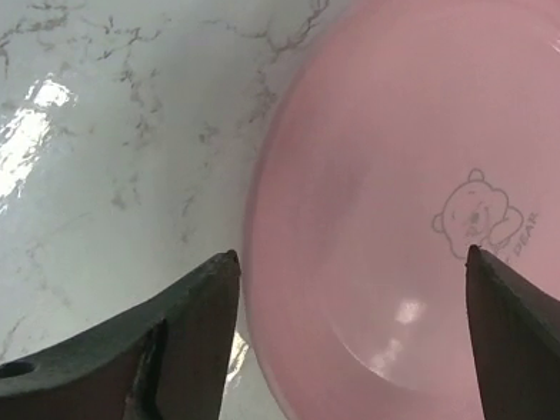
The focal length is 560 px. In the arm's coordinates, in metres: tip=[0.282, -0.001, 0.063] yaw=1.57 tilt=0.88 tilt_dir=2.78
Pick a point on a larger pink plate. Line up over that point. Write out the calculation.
Larger pink plate: pixel (493, 105)
Going straight down, the gripper lands at: (294, 239)
Error right in the image: about 0.083 m
Error up in the image: about 0.049 m
Image right, in the arm's axes = (cos(yaw), sin(yaw)) = (cos(1.57), sin(1.57)) = (0.001, 1.000)
Image up, in the arm's axes = (-sin(yaw), cos(yaw)) = (-1.000, 0.001)
Move = error right * image right + error up * image up = 0.083 * (0.001, 1.000) + 0.049 * (-1.000, 0.001) = (-0.049, 0.083) m
Target = tip + move = (0.282, -0.001) + (-0.049, 0.083) = (0.233, 0.082) m
Distance to move = sqrt((-0.049)^2 + 0.083^2) = 0.096 m
Already lined up (within 0.02 m)? 0.096 >= 0.02, so no
